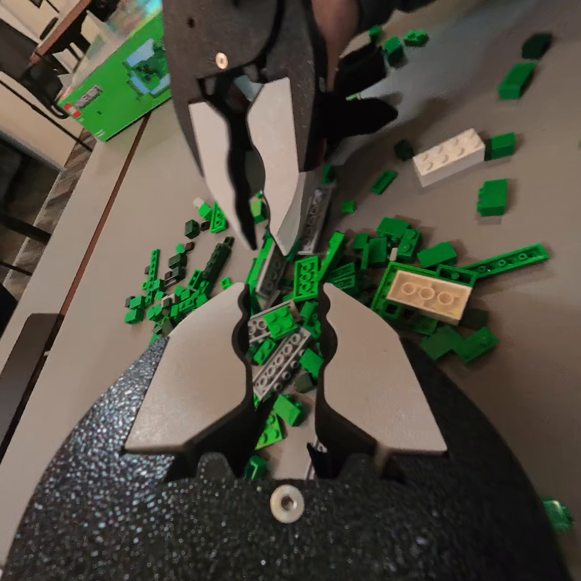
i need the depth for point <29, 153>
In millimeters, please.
The depth is 3128 millimetres.
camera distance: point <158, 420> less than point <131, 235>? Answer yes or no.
yes
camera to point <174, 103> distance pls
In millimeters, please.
That's 177 millimetres.
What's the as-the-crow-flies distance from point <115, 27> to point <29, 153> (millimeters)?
approx 3878 millimetres
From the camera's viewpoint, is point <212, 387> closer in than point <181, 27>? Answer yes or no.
yes
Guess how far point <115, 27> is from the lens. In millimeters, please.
That's 455 millimetres.
